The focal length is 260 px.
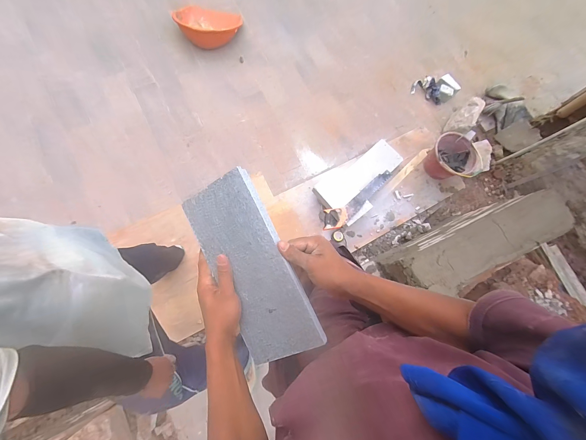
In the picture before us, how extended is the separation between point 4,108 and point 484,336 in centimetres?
245.3

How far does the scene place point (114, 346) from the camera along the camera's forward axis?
22.76 inches

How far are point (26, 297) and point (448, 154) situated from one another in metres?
1.969

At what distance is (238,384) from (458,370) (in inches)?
12.03

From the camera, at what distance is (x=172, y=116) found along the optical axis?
1647mm

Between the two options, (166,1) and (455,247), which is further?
(166,1)

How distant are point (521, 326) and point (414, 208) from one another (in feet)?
4.792

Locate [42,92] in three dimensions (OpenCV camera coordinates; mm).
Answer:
(-1536, -778, 1623)

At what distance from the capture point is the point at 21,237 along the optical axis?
1.746 feet

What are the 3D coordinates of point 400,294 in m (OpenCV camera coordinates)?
(0.154, 0.106, 0.380)

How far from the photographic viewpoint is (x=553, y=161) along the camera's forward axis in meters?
1.544

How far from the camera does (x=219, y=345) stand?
39.2 cm

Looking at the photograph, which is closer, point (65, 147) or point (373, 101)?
point (65, 147)

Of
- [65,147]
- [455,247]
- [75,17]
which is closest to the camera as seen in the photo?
[455,247]

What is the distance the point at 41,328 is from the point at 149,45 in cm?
196.7

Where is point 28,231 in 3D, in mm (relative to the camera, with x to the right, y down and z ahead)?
(-562, 24, 564)

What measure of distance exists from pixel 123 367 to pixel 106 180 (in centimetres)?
134.9

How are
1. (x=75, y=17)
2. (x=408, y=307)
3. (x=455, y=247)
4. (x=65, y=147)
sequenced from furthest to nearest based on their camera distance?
(x=75, y=17), (x=65, y=147), (x=455, y=247), (x=408, y=307)

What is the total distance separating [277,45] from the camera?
1909 mm

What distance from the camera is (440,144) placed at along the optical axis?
5.541ft

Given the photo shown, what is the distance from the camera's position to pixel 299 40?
1.972 metres

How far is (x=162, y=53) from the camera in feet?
5.805

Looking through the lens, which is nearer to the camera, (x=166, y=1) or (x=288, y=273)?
(x=288, y=273)
